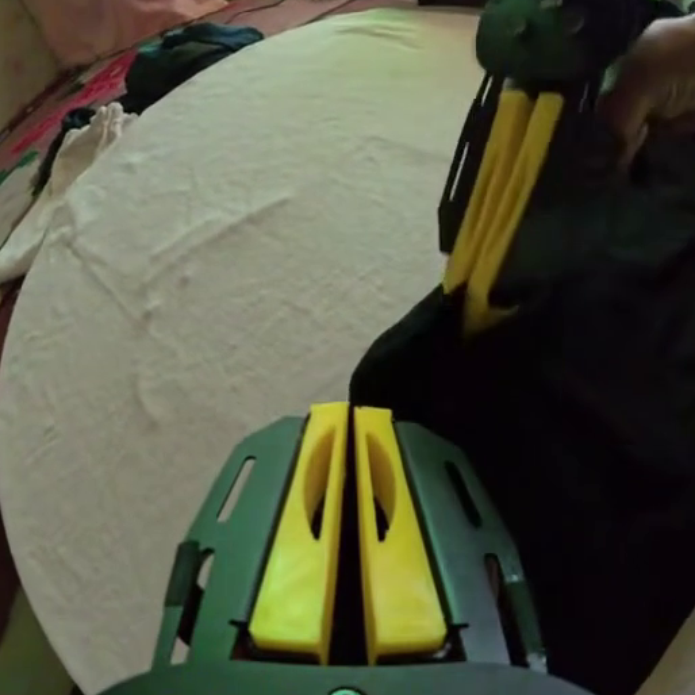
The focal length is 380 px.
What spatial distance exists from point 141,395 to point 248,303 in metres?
0.12

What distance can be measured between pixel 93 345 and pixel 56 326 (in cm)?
9.1

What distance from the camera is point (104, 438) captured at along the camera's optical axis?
0.29m

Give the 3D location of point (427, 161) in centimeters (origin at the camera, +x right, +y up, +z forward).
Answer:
(8.0, 19.1, 36.4)

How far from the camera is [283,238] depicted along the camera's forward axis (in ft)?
1.14

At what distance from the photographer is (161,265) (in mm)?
367

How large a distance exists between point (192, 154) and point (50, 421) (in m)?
0.37

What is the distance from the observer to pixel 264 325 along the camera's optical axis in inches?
12.03

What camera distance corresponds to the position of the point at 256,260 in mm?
341

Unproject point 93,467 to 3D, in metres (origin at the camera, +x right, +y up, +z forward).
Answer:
(-0.224, -0.096, 0.279)

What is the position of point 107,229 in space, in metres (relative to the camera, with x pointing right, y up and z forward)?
(-0.305, 0.162, 0.428)

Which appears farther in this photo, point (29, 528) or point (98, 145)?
point (98, 145)

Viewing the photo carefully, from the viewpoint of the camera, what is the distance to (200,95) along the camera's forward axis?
55.4 centimetres

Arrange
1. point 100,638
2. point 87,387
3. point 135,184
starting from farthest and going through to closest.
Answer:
point 135,184 > point 87,387 > point 100,638

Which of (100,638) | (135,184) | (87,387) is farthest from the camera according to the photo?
(135,184)

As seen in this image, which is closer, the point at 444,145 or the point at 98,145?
the point at 444,145

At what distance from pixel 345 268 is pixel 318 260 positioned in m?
0.03

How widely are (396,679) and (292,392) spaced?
0.24 metres

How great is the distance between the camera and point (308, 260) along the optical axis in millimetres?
328

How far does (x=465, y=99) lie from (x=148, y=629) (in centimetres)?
62.9

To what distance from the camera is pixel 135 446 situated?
10.98 inches

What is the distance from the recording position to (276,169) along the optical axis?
1.311ft

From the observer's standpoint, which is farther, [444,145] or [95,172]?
[95,172]
